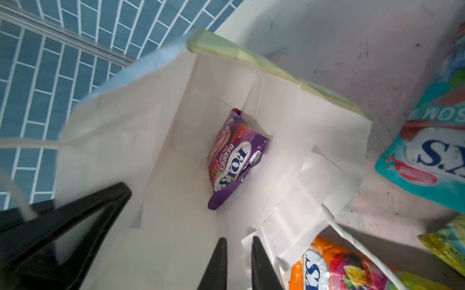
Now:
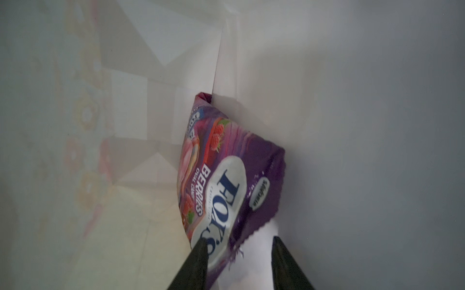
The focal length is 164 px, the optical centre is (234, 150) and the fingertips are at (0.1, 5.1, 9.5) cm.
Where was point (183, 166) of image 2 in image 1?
[217, 145]
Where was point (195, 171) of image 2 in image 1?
[225, 147]
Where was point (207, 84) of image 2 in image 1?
[239, 105]
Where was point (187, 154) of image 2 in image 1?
[221, 138]
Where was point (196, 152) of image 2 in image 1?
[227, 138]
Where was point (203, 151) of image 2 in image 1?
[232, 137]
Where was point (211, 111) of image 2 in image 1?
[239, 119]
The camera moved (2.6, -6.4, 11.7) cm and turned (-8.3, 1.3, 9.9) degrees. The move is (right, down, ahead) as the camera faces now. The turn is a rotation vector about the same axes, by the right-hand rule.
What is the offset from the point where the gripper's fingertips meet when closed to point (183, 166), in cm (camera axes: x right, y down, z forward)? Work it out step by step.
Match in image 1: (217, 145)
Lens distortion: small
Without the rotation = (217, 145) rotated by (8.3, -1.3, -9.9) degrees = (210, 124)
Disparity in y = 124 - 166 = -42 px
Pixels from centre = 124 - 150 = -26 px
Depth = (focal length * move down - pixels from centre * move ahead) / disparity = (164 * (-6.4) - (-26) * 11.7) / (-42) = (-1049.6 - (-304.2)) / (-42) = -745.4 / (-42) = 17.7 cm
Right of the camera = (x - centre x) * depth / focal length = (183 - 234) * 17.7 / 164 = -5.5 cm
Down from the camera = (y - centre y) * depth / focal length = (166 - 150) * 17.7 / 164 = 1.7 cm
Offset = (right, down, depth) - fingertips = (-5.5, 1.7, 17.7) - (0.1, 5.1, 9.5) = (-5.6, -3.4, 8.2) cm
If I closed now, would that point be between the fingertips? no
